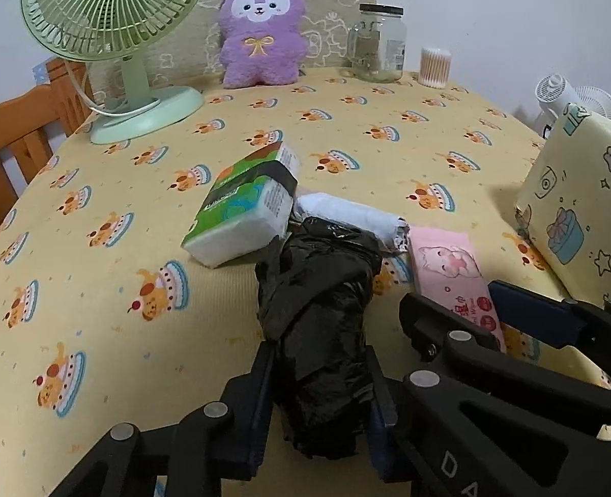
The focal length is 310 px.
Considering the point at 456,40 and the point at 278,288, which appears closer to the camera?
the point at 278,288

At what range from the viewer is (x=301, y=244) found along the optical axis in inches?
5.42

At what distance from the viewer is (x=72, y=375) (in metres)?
0.118

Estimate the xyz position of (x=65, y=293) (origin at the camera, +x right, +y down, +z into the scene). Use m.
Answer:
(-0.154, 0.025, 0.156)

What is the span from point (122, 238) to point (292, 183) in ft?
0.409

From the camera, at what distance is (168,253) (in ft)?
0.592

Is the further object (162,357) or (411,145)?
(411,145)

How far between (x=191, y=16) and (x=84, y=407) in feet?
1.969

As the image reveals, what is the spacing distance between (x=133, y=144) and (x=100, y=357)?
0.275 metres

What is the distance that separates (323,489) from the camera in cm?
8.9

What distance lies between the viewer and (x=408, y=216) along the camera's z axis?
0.660ft

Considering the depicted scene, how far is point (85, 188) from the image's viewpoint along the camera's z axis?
0.249 meters

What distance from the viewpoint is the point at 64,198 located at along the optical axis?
0.238 meters

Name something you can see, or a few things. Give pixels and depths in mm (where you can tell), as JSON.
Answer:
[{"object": "cotton-swab tub", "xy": [435, 67], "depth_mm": 462}, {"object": "purple plush toy", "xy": [262, 29], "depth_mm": 392}, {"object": "crumpled black plastic bag roll", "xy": [318, 317], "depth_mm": 102}, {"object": "white rolled bag", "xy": [351, 220], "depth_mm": 169}, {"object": "green fan", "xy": [122, 17]}, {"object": "green tissue pack", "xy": [249, 210], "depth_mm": 145}]

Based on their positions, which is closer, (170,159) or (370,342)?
(370,342)

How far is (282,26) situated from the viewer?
15.73 inches

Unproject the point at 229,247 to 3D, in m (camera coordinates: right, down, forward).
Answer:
(-0.038, -0.001, 0.156)

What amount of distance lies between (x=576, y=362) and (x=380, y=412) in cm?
13.9
